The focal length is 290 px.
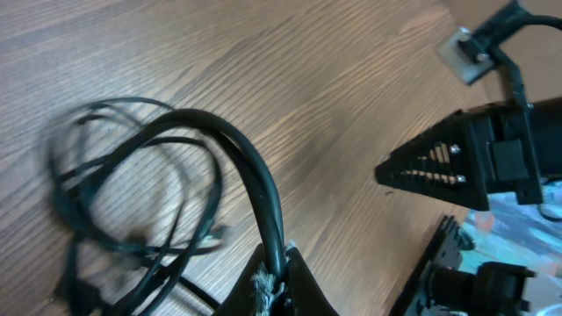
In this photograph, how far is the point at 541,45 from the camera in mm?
649

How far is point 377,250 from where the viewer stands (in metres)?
0.477

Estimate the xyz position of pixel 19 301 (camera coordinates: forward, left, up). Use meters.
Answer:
(0.244, 0.226, -0.123)

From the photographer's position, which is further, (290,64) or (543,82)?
(543,82)

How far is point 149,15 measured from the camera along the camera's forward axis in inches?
13.06

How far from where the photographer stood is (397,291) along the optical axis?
49.0 cm

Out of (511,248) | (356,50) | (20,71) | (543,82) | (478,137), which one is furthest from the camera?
(511,248)

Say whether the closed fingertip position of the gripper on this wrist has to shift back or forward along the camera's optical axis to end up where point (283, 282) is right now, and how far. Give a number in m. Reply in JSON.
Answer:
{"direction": "back", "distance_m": 0.021}

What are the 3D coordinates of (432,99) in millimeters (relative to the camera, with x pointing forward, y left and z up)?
(626, -332, 130)

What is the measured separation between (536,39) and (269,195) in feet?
2.836

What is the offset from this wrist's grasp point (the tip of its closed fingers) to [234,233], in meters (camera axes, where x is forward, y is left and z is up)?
(0.257, 0.057, -0.058)

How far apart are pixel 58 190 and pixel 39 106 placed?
0.081 m

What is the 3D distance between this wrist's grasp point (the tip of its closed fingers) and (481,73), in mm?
205

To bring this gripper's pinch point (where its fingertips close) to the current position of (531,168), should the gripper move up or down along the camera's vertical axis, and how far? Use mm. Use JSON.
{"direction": "up", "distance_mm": 27}

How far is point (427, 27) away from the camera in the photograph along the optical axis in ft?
2.150

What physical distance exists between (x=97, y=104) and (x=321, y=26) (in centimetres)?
35.7

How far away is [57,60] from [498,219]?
1.228 meters

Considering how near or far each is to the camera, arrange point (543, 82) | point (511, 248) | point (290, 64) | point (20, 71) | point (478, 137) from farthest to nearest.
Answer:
1. point (511, 248)
2. point (543, 82)
3. point (290, 64)
4. point (20, 71)
5. point (478, 137)

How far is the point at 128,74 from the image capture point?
0.312 meters

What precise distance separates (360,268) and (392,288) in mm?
86

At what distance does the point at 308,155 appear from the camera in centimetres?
42.8

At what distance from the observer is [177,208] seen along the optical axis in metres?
0.321

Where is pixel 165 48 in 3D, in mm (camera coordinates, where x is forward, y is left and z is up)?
(337, 138, 131)

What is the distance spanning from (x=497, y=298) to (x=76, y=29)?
1.977 feet

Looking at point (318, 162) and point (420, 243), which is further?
point (420, 243)

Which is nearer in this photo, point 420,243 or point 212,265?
point 212,265

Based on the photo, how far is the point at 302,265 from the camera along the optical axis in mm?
76
